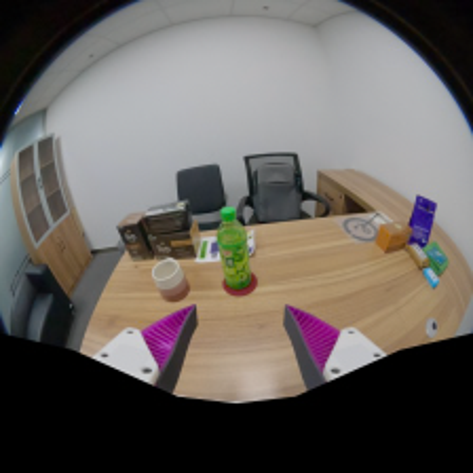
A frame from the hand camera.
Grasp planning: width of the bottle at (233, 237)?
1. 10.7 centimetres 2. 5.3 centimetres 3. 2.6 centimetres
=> 2
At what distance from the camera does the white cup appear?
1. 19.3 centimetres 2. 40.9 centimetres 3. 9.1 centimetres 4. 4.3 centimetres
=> 2
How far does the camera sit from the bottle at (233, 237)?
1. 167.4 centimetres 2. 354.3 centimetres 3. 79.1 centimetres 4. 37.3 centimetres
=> 4
